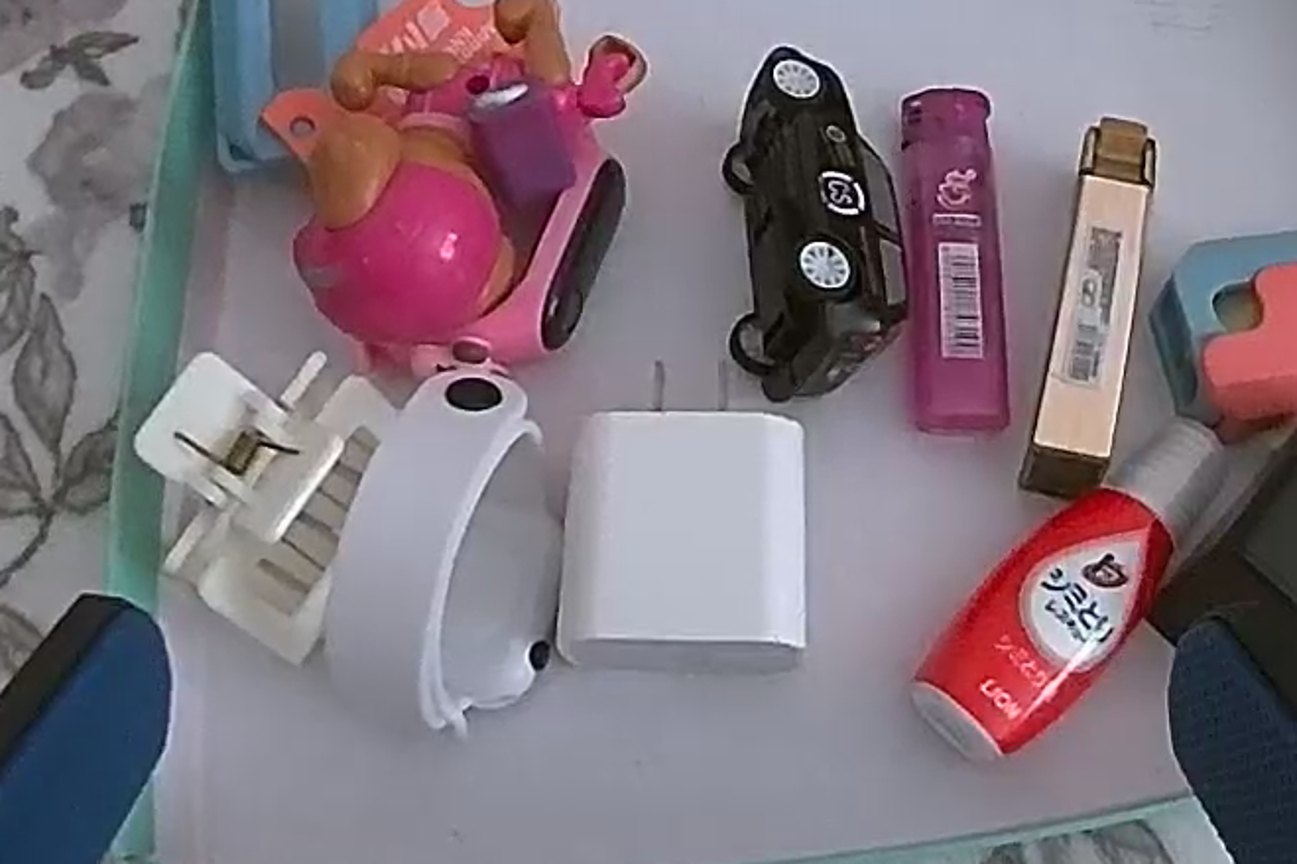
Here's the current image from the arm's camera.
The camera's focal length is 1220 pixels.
Operator: To make the white charger bump the hot-pink toy scooter by a sideways shove, should the shove go leftward or rightward, as the camera sees it?
Robot: Leftward.
Operator: Wiping the photo from its left edge toward its right edge, which gets reached sooner, the white charger or the red-and-white tube?
Robot: The white charger.
Operator: To shift a digital zoom from framing the red-and-white tube to framing the hot-pink toy scooter, which horizontal direction must the view pan in the image, right or left?
Robot: Left.
Operator: Cutting away the image from the bottom up, is the red-and-white tube gone before the black toy car?
Robot: Yes.
Operator: With columns numbered from the right edge, is the column shift that would bring the magenta lighter to the centre positive or negative?
Robot: Positive.
Operator: Is a leftward sweep from the image centre the one that risks meeting the magenta lighter?
Robot: No.
